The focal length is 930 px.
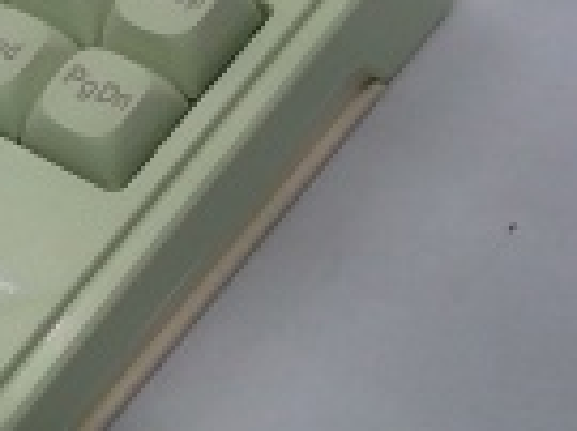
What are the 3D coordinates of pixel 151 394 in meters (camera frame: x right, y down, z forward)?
(-0.020, 0.027, 0.138)

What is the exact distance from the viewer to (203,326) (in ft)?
0.48

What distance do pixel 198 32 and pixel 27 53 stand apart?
2.5 centimetres

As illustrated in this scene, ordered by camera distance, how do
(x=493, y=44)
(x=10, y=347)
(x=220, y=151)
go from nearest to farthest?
(x=10, y=347)
(x=220, y=151)
(x=493, y=44)

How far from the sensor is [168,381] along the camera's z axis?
0.14m

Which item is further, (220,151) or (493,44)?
(493,44)

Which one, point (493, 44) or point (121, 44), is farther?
point (493, 44)

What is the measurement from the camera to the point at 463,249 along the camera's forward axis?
0.16 meters

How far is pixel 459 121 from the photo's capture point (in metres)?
0.17

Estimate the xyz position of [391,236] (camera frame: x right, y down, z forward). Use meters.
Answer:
(0.015, 0.004, 0.157)

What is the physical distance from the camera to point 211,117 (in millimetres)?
135

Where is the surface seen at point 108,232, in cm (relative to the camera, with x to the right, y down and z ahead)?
(-2.4, 0.2, 12.2)

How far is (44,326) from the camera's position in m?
0.11

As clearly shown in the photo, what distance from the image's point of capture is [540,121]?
171 mm

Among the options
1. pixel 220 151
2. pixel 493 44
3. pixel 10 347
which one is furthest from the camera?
pixel 493 44

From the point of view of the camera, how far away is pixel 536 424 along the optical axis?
0.454 feet

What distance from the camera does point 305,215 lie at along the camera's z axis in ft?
0.52

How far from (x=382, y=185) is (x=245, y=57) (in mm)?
35

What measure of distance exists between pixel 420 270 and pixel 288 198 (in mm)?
23

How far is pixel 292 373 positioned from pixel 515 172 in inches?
2.03

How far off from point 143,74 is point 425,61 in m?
0.07
